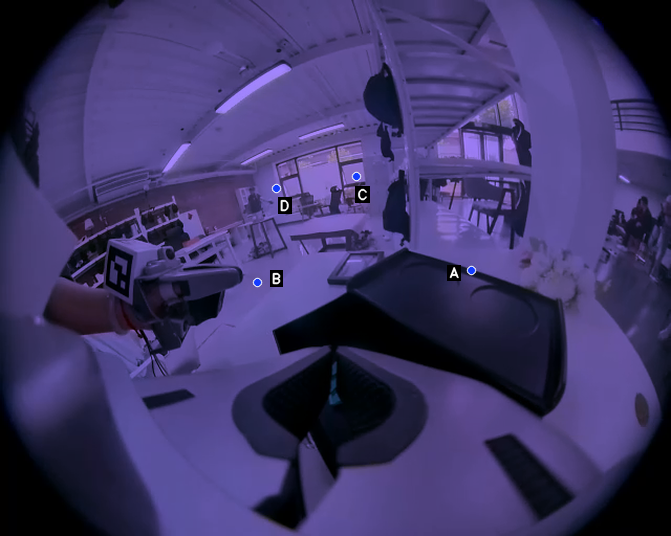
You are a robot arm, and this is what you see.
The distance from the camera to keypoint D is 4.97 m.
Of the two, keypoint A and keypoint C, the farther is keypoint C.
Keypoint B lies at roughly 2.17 m from the camera.
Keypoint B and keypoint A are 2.43 m apart.
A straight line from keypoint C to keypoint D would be 2.82 m long.
